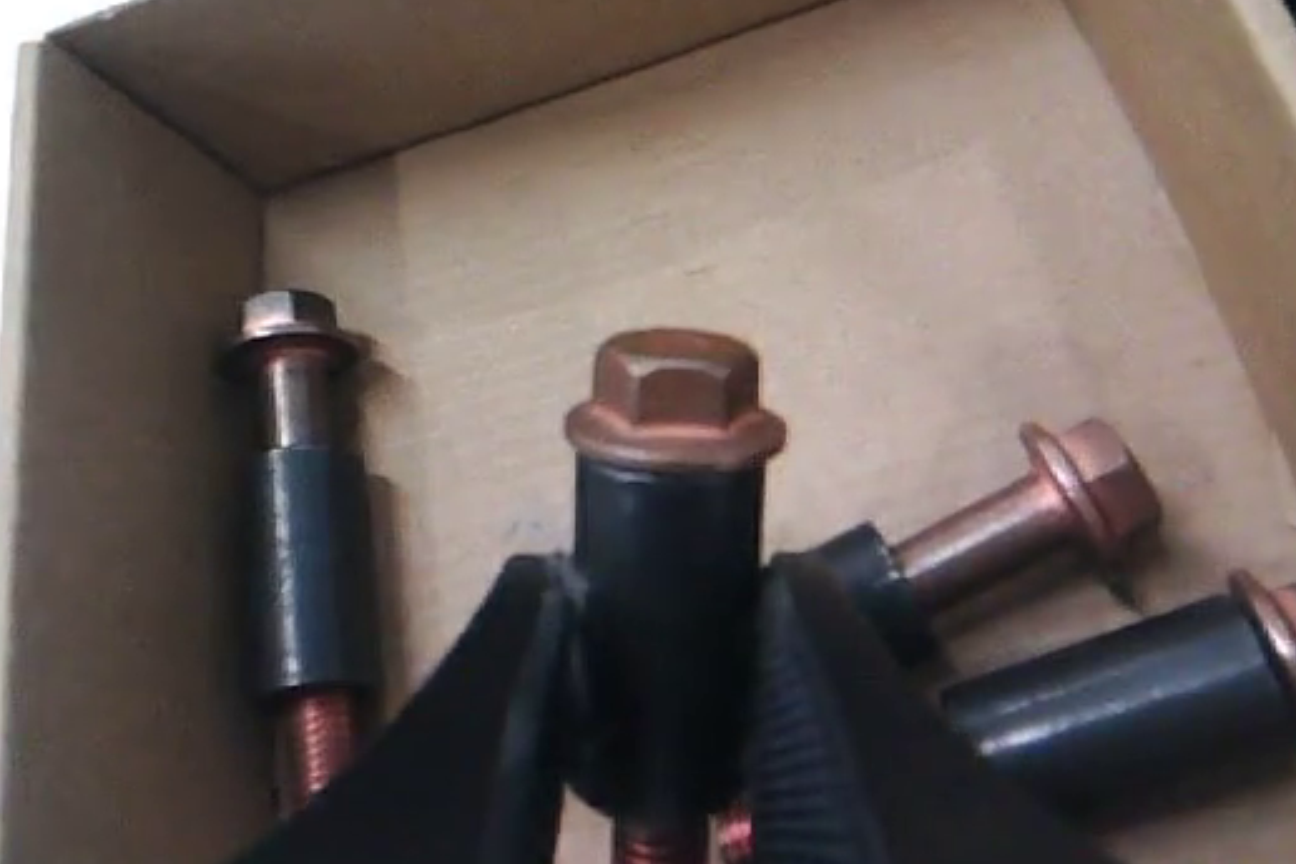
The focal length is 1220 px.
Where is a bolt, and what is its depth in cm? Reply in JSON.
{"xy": [1083, 496], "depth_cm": 14.4}
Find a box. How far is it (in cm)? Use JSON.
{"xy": [897, 76], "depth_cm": 18.6}
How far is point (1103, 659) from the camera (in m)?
0.14
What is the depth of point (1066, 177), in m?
0.17
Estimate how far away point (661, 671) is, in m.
0.11
